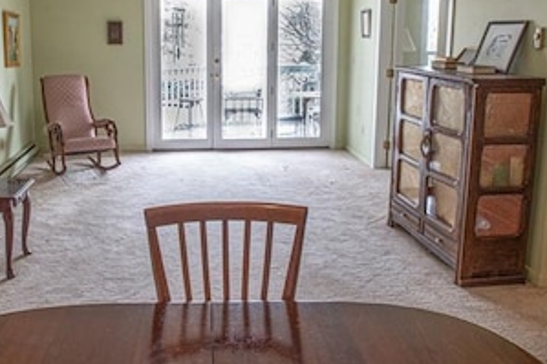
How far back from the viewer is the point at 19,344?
4.29 ft

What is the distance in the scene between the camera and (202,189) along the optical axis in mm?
5300

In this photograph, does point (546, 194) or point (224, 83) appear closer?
point (546, 194)

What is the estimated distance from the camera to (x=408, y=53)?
611cm

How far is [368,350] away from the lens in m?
1.36

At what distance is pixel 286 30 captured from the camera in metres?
6.75

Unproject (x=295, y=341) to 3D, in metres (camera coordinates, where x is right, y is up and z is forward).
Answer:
(0.04, -0.35, 1.39)

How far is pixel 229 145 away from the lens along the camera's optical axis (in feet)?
22.9

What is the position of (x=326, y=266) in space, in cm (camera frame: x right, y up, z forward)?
(31, -50, 374)

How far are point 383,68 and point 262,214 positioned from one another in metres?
4.61

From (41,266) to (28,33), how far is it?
3.63 meters

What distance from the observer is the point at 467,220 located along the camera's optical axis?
3504 mm

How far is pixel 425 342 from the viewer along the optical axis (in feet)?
4.60

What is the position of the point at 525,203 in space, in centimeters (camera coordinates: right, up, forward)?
(142, -11, 357)

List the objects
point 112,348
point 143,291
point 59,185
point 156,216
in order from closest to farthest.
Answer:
point 112,348 → point 156,216 → point 143,291 → point 59,185

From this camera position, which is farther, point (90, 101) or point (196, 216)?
point (90, 101)

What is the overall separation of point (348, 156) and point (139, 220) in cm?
304

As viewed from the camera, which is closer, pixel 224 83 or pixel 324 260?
pixel 324 260

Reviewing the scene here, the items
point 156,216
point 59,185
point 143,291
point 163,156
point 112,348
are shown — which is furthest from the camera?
point 163,156

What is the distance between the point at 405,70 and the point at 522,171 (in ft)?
3.67

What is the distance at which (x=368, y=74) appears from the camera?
631 centimetres

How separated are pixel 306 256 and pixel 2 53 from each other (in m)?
3.53

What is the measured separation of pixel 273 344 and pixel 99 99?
5.75 meters
